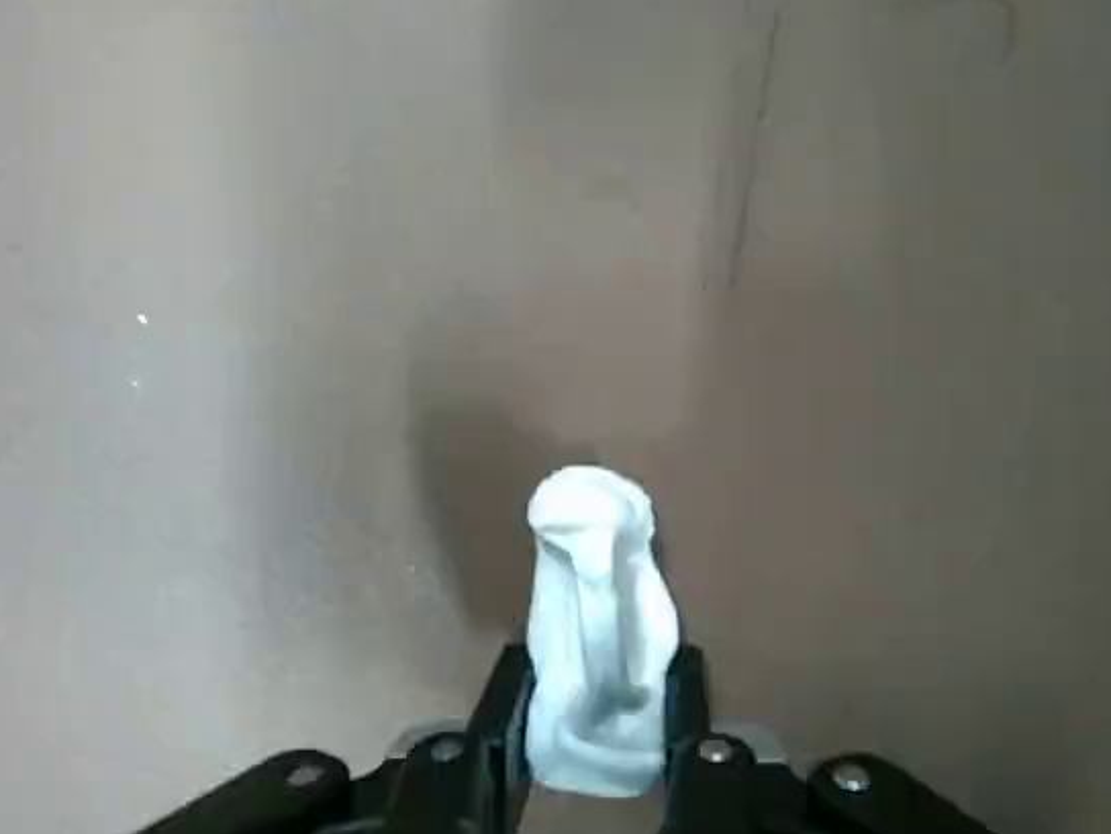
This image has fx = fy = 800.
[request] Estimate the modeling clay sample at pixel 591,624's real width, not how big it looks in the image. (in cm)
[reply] 2.7 cm.
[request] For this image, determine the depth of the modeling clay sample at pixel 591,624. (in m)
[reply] 0.136 m.
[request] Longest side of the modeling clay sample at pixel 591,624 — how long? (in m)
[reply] 0.059 m.
